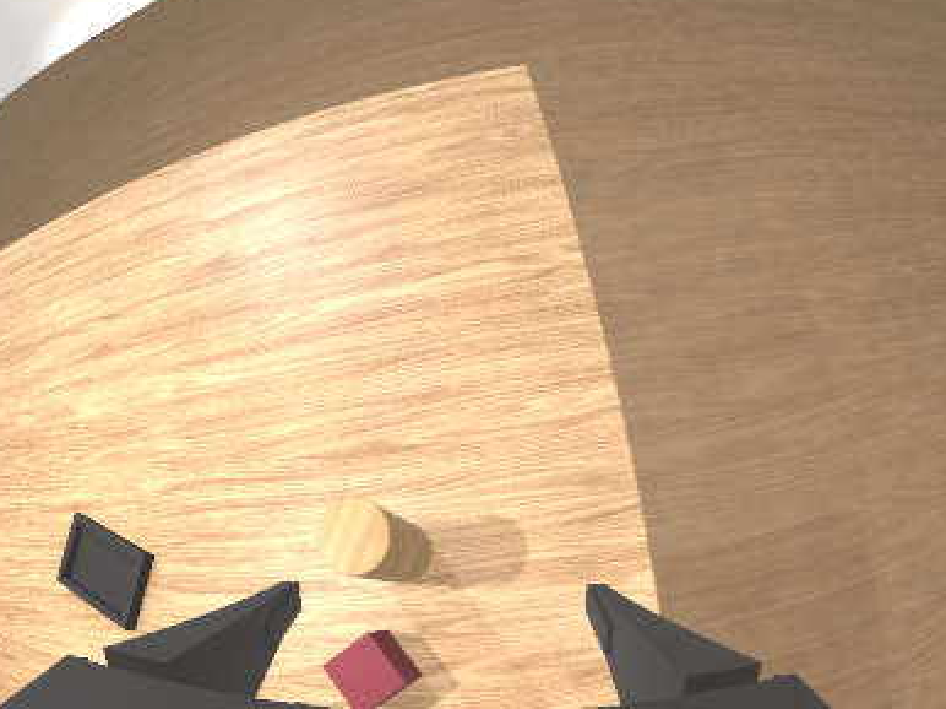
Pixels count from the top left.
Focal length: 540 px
Q1. to reach the cylinder do the jaws go right?
A1. no

Q2. Looking through the wrist camera, do I go up or down to face the tray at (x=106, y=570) head-on?
A2. down

Q3. pointing at the cube: required horizontal and vertical move
A3. left 2.0 inches; down 4.3 inches

Q4. Ignoring left-right and up-down, how far ahead of the fingers along the approach axis is the tray?
A4. 8.5 inches

Q5. What lateral and vertical jog brings the TCP onto the line toward the surface at (x=292, y=312)?
A5. left 5.7 inches; up 4.4 inches

Q6. Does the tray appear on the right-hand side relative to the gripper?
A6. no

Q7. Which side would I find the surface at (x=314, y=435) on relative to my fingers, left or right?
A7. left

Q8. what's the in-plane offset to the surface at (x=339, y=668) from the tool tip's line
A8. left 2.8 inches; down 4.4 inches

